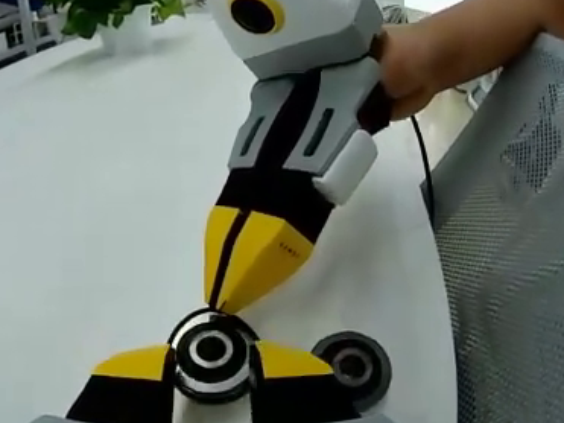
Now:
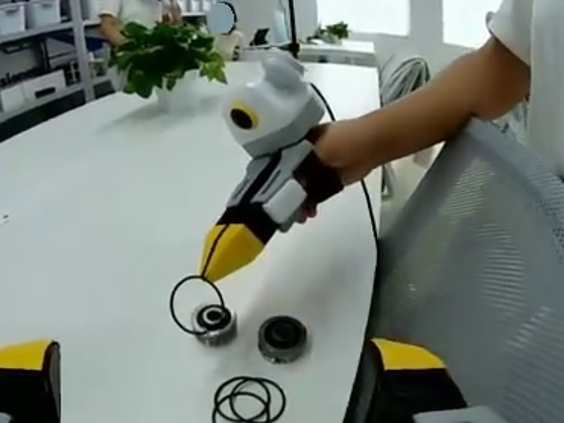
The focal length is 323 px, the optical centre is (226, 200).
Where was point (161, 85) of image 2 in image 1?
[107, 23]
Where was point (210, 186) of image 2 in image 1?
[172, 126]
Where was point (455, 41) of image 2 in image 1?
[417, 7]
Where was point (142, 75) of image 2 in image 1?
[84, 13]
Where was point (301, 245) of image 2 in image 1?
hidden
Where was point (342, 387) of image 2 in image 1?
out of view
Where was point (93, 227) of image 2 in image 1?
[7, 192]
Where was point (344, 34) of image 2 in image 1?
out of view
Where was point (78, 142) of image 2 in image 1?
[7, 93]
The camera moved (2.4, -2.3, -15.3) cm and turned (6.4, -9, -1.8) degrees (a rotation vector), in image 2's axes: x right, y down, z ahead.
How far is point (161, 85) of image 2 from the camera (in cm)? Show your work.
In image 1: (107, 23)
Lens distortion: too large to triangulate
Depth ≈ 90.8 cm
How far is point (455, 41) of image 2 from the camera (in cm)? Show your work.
In image 1: (417, 7)
Lens distortion: too large to triangulate
Depth ≈ 382.3 cm
